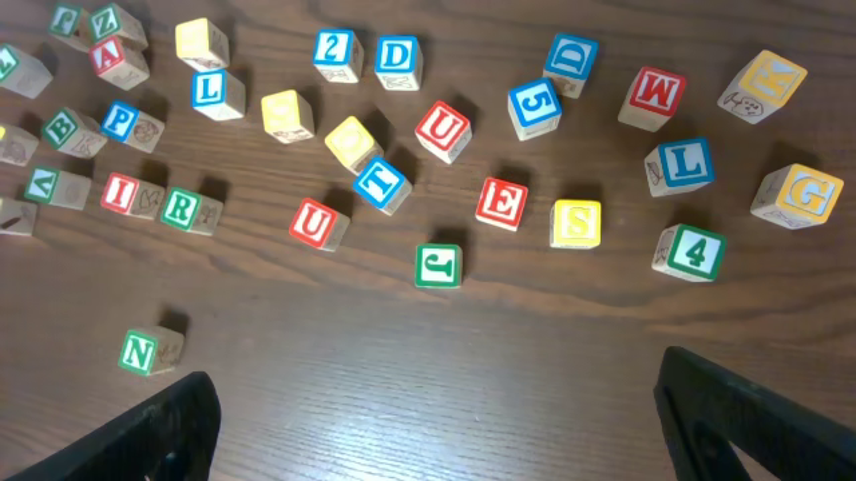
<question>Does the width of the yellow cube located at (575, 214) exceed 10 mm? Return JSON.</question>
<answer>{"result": true}</answer>
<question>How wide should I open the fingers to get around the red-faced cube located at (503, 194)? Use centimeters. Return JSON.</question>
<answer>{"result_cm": 2.9}</answer>
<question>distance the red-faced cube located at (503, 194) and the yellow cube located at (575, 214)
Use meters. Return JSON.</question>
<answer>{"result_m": 0.050}</answer>
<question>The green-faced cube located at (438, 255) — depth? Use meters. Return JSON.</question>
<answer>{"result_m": 0.305}</answer>
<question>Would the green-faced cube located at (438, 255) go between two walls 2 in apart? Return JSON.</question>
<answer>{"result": true}</answer>
